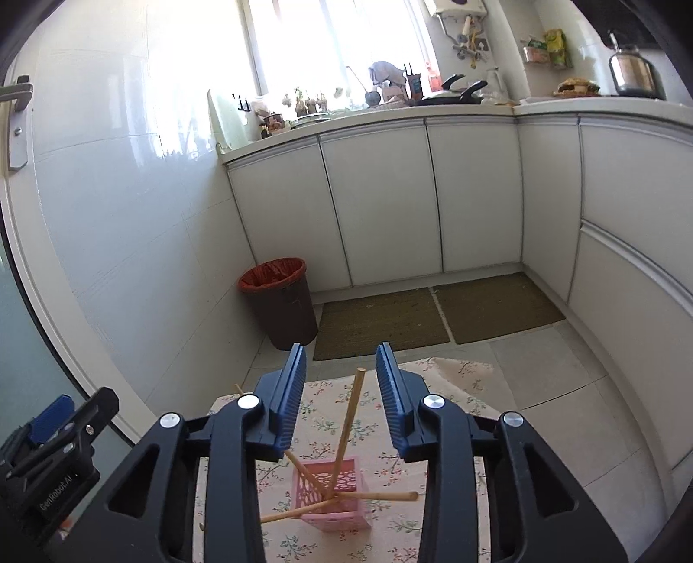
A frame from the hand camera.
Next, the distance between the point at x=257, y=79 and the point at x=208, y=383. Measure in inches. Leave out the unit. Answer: 68.0
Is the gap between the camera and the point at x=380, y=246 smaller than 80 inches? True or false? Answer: true
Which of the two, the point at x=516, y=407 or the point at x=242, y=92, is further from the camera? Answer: point at x=242, y=92
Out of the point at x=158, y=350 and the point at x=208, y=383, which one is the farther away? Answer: point at x=208, y=383
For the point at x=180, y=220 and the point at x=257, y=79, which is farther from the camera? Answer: point at x=257, y=79
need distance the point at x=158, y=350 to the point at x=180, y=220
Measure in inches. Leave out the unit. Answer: 15.5
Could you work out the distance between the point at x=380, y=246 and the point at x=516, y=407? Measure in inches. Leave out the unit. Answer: 31.2
